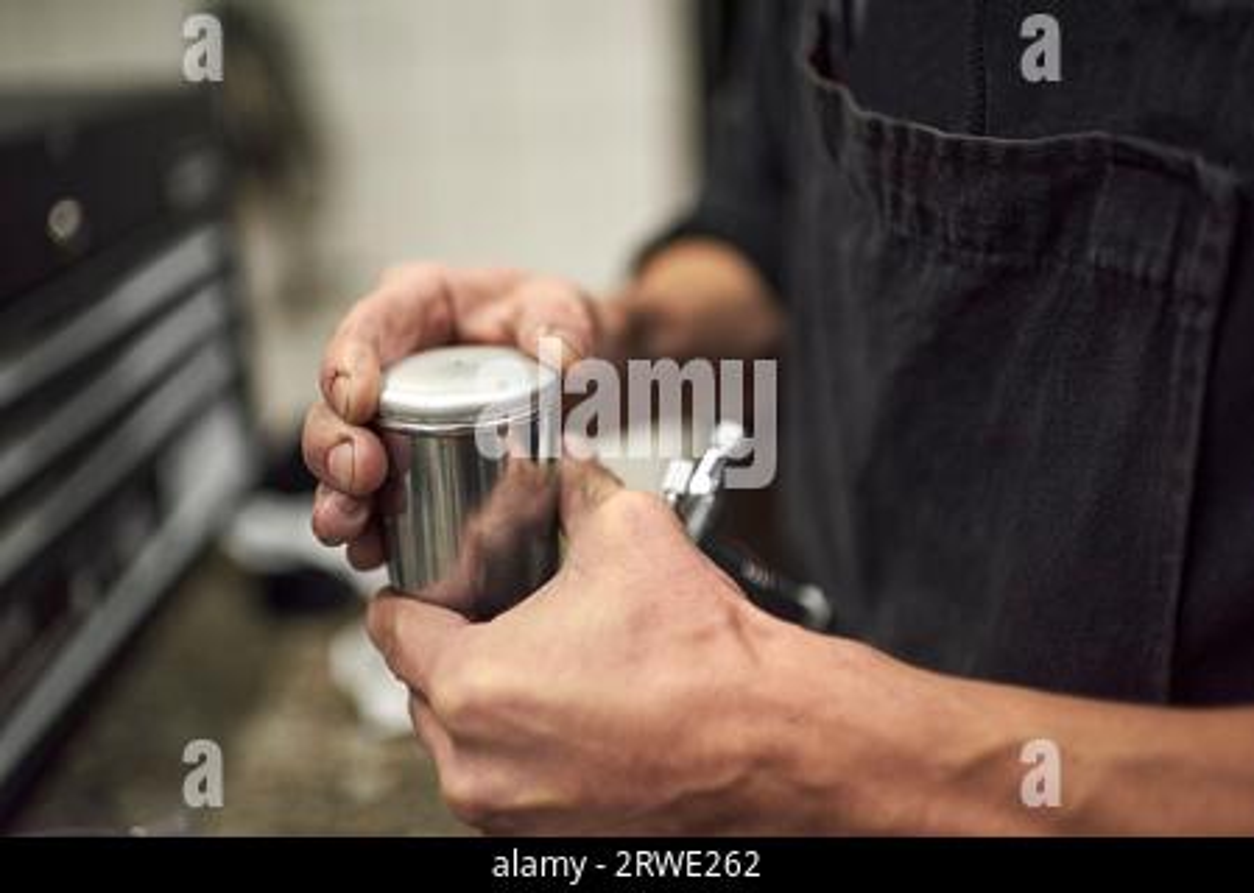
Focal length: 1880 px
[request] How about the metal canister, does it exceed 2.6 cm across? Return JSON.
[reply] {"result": true}
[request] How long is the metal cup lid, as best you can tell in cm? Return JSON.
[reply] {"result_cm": 6.0}
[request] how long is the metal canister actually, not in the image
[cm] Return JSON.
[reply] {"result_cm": 9.2}
